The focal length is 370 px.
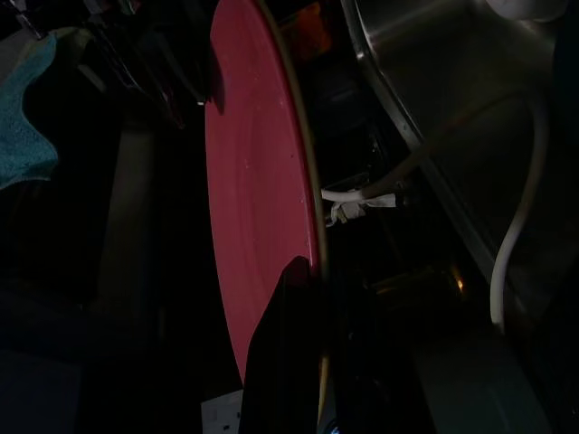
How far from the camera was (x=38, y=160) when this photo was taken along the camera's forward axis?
0.442 metres

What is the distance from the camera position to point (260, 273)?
200mm

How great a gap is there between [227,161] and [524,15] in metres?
0.423

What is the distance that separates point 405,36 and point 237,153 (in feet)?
1.599

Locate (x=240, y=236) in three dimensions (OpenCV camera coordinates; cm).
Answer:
(-3.2, 1.3, 22.8)

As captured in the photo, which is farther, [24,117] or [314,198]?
[24,117]

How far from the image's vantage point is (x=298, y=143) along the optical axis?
0.089 m

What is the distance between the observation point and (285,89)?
92 millimetres

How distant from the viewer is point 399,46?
58.8 cm

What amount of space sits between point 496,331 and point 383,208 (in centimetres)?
24.5

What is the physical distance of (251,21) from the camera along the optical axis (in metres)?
0.109

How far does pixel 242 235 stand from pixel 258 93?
0.346 feet

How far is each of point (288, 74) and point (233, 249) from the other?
0.172 metres

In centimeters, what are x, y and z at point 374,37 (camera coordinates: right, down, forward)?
(13.0, -28.4, 59.0)

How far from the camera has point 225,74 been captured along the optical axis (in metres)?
0.199

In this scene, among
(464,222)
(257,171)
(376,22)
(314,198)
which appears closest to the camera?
(314,198)

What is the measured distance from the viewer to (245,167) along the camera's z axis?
0.665ft

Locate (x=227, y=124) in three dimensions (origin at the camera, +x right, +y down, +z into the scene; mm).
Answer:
(-37, -52, 211)

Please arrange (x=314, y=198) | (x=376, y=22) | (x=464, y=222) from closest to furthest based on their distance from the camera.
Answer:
(x=314, y=198)
(x=464, y=222)
(x=376, y=22)

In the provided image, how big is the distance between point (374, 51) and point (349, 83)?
0.126 meters

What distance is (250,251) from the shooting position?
213 millimetres

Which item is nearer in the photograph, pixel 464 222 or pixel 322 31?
pixel 464 222

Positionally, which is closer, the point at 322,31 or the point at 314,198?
the point at 314,198
